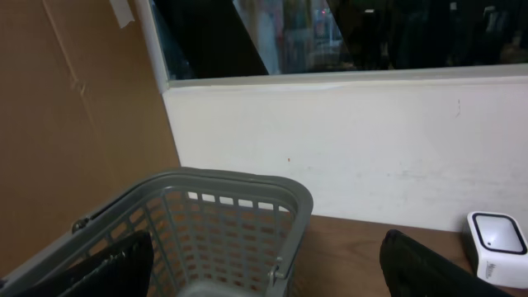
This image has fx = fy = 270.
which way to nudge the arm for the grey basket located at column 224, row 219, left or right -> left
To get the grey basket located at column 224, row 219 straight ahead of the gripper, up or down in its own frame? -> Go down.
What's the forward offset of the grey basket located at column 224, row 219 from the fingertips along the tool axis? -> 0.277 m more.
